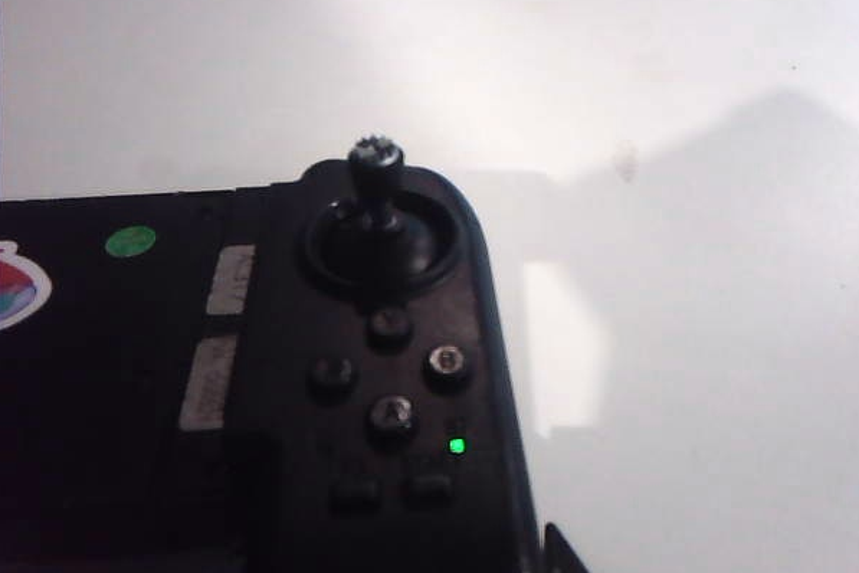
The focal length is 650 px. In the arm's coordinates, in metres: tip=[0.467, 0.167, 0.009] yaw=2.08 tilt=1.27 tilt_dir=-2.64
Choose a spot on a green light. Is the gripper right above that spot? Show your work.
Green light: at (455, 445)
Going straight down, the gripper lands at: (401, 530)
Gap right in the image ≈ 0.007 m
Gap up in the image ≈ 0.006 m
Image right, in the arm's axes = (cos(yaw), sin(yaw)) = (cos(2.08), sin(2.08)) = (-0.487, 0.873)
Image up, in the arm's axes = (-sin(yaw), cos(yaw)) = (-0.873, -0.487)
Move = gap right · image right + gap up · image up = 0.007 · (-0.487, 0.873) + 0.006 · (-0.873, -0.487) = (-0.009, 0.003) m
Goal = tip + move = (0.467, 0.167) + (-0.009, 0.003) = (0.458, 0.170) m
Length of the move = √((-0.009)² + 0.003²) = 0.009 m
Lined up (within 0.02 m)? 0.009 < 0.02, so yes
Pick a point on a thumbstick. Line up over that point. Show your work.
Thumbstick: at (376, 170)
Going straight down, the gripper lands at: (401, 530)
Gap right in the image ≈ -0.007 m
Gap up in the image ≈ 0.047 m
Image right, in the arm's axes = (cos(yaw), sin(yaw)) = (cos(2.08), sin(2.08)) = (-0.487, 0.873)
Image up, in the arm's axes = (-sin(yaw), cos(yaw)) = (-0.873, -0.487)
Move = gap right · image right + gap up · image up = -0.007 · (-0.487, 0.873) + 0.047 · (-0.873, -0.487) = (-0.038, -0.029) m
Goal = tip + move = (0.467, 0.167) + (-0.038, -0.029) = (0.429, 0.138) m
Length of the move = √((-0.038)² + (-0.029)²) = 0.048 m
Lined up before the move (within 0.02 m)? 0.048 ≥ 0.02, so no
